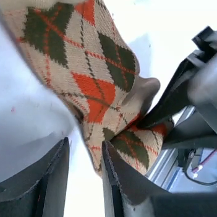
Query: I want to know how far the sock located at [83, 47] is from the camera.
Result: about 154 mm
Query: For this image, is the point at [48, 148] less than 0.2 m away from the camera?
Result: yes
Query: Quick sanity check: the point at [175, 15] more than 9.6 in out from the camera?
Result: yes
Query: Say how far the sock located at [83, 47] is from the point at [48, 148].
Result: about 68 mm
